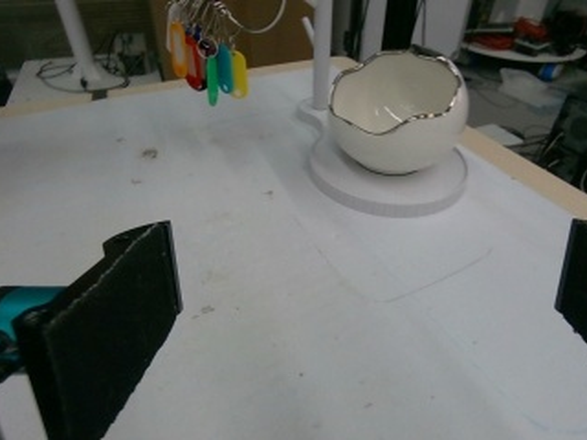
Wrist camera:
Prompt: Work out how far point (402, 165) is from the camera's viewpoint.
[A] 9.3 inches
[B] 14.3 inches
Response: [B] 14.3 inches

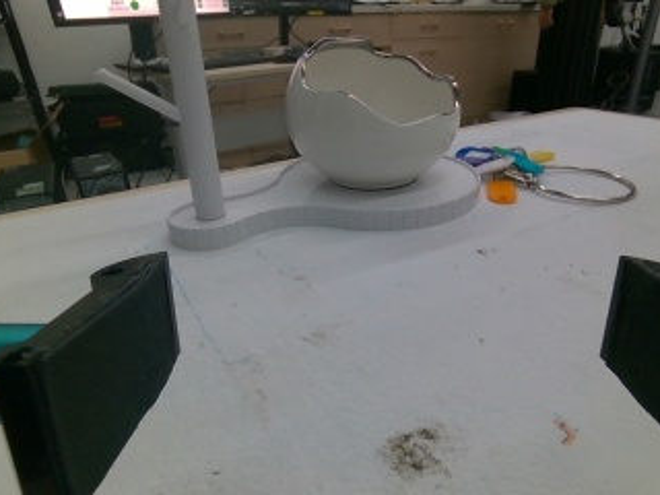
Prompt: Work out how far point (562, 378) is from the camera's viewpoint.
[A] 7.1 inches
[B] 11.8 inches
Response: [A] 7.1 inches

